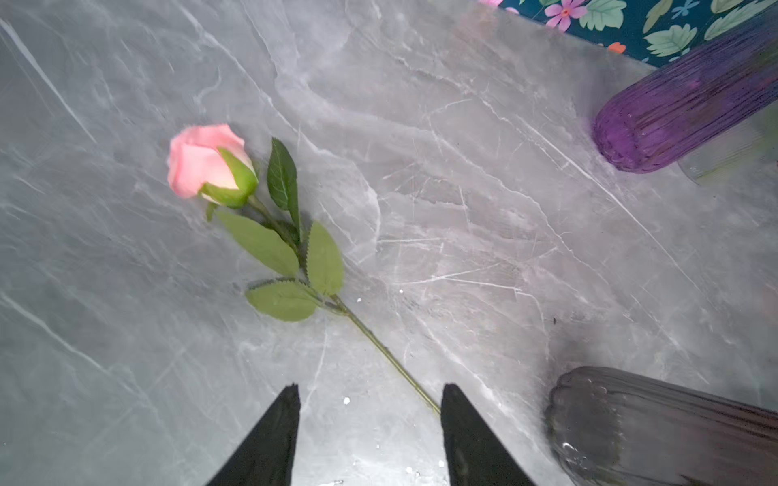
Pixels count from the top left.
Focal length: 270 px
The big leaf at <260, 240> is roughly 2.3 centimeters across.
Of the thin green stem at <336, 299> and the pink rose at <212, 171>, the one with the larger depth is the thin green stem.
